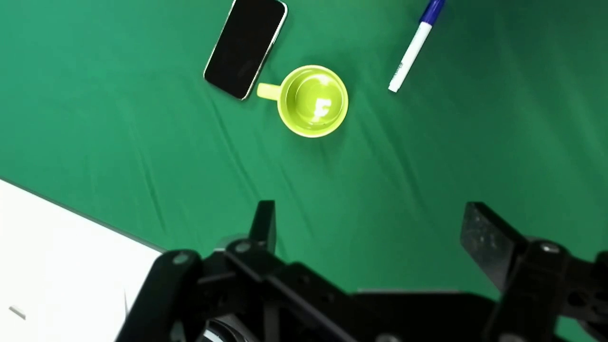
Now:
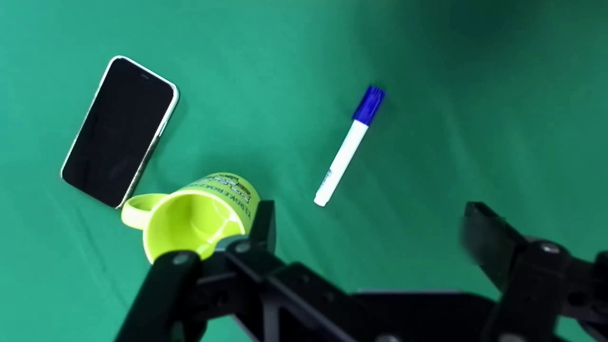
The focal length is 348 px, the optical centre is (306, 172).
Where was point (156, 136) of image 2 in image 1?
[271, 43]
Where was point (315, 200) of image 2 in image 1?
[389, 87]
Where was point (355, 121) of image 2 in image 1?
[422, 23]
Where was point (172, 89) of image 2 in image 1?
[283, 6]
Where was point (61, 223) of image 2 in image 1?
[202, 113]
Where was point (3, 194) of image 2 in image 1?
[162, 93]
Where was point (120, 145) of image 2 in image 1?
[246, 51]
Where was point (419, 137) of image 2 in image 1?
[472, 35]
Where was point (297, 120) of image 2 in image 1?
[376, 26]
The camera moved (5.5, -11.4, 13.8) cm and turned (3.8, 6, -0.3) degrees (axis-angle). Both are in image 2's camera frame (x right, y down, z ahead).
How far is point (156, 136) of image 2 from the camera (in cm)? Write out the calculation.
In image 1: (271, 43)
Lens distortion: small
Corrected for the turn = (271, 43) rotated by (-3.8, -6, 0.3) degrees = (235, 67)
Parallax in x = 235 - 156 = 79 px
Pixels from centre = 235 - 306 = -71 px
Depth = (focal length · move right - pixels from centre · move ahead) / parallax = (348 · 5.5 - (-71) · 13.8) / 79 = (1914 - (-979.8)) / 79 = 2893.8 / 79 = 36.6 cm
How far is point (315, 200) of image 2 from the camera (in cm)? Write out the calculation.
In image 1: (389, 87)
Lens distortion: small
Corrected for the turn = (389, 87) rotated by (-3.8, -6, 0.3) degrees = (351, 113)
Parallax in y = 113 - 200 = -87 px
Pixels from centre = 113 - 172 = -59 px
Depth = (focal length · move down - pixels from centre · move ahead) / parallax = (348 · (-11.4) - (-59) · 13.8) / (-87) = (-3967.2 - (-814.2)) / (-87) = -3153 / (-87) = 36.2 cm
